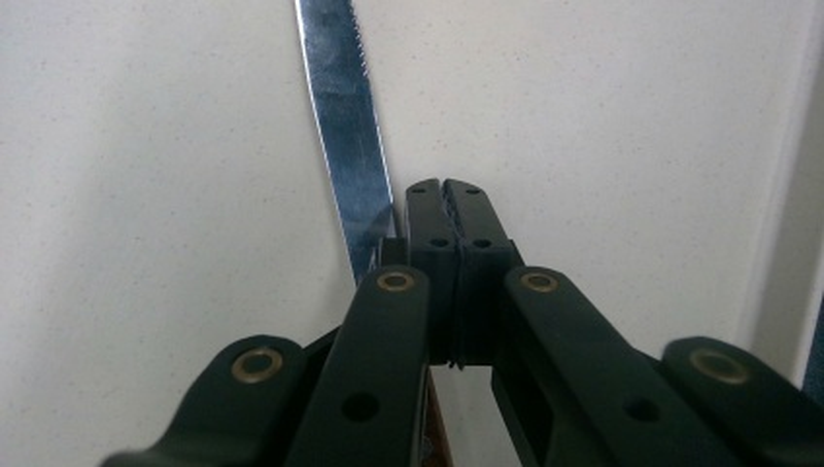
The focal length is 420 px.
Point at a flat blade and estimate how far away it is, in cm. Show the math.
Pixel: (341, 117)
Opposite edges: (321, 142), (378, 130)
Size in the image = √((378 - 321)² + (142 - 130)²) = 58 px
True size ≈ 1.5 cm
Distance from the camera = focal length × true size / size in the image = 420 × 1.5 / 58 = 10.9 cm
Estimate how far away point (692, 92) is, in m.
0.121
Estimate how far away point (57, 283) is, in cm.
10.0
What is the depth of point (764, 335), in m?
0.113
